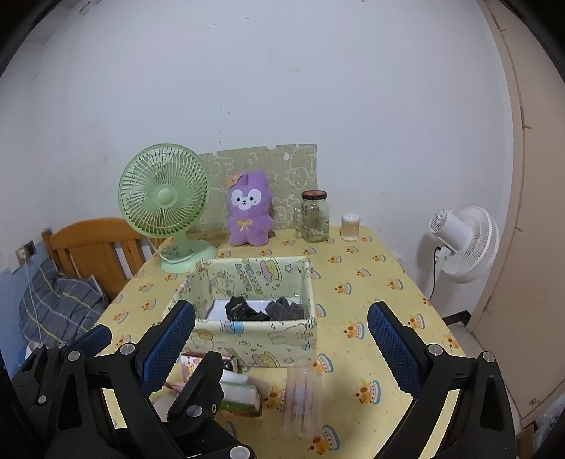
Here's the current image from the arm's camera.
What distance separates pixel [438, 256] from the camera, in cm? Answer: Maybe 61.7 cm.
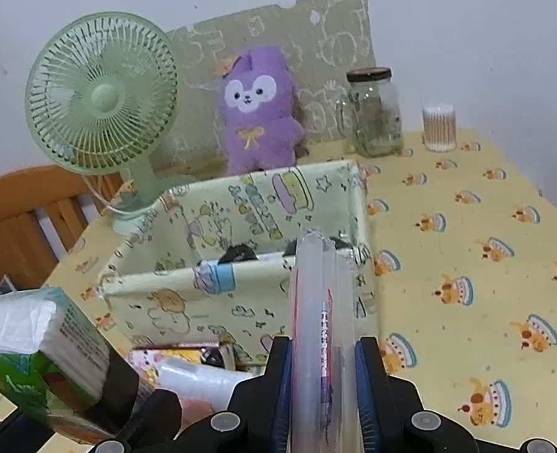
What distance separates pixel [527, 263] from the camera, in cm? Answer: Maybe 30.1 cm.
